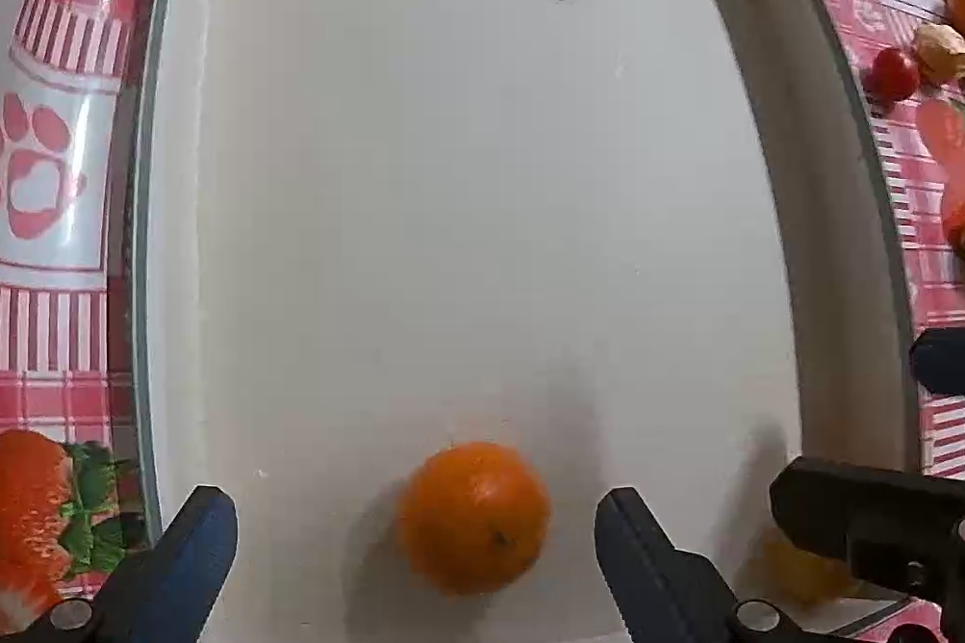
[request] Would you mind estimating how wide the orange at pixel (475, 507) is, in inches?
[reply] 1.4 in
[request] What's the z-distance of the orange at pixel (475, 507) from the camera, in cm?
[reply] 13.1 cm
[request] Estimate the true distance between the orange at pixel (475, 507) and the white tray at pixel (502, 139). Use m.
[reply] 0.106 m
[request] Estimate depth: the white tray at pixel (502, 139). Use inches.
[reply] 6.7 in
